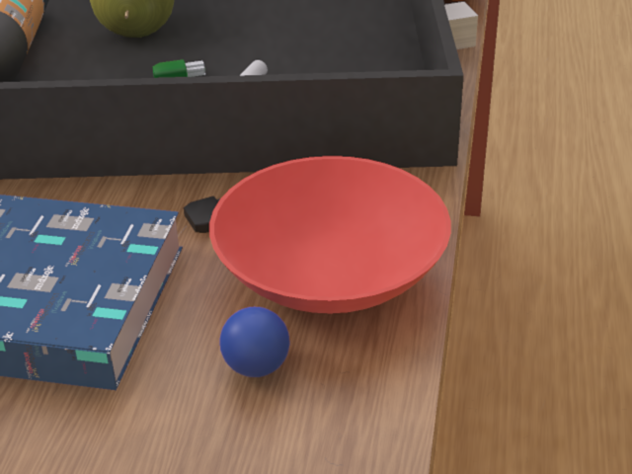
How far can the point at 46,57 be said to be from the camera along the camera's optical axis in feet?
3.03

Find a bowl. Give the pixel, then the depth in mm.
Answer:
(330, 232), 714 mm

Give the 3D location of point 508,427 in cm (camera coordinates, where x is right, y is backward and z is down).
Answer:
(25.5, -141.8, 25.3)

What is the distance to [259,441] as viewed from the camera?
57.3cm

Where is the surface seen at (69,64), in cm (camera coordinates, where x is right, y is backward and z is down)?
(-21.1, -91.4, -14.8)

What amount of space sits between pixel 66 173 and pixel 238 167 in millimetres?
125

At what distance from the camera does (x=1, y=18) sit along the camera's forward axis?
862mm

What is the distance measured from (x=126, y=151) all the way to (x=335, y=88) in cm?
15.8

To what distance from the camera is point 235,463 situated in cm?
56.1

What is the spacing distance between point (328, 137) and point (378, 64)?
0.16 metres

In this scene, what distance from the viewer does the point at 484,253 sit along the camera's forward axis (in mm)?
1715

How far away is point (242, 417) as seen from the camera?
1.928 feet

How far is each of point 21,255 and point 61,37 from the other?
35.5cm

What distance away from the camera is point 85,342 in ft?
1.95

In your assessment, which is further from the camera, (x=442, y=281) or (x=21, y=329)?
(x=442, y=281)

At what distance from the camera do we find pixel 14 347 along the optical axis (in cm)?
60.0

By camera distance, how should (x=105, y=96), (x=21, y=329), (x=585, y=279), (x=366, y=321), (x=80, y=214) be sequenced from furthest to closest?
(x=585, y=279) > (x=105, y=96) > (x=80, y=214) > (x=366, y=321) > (x=21, y=329)

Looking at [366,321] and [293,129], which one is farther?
[293,129]
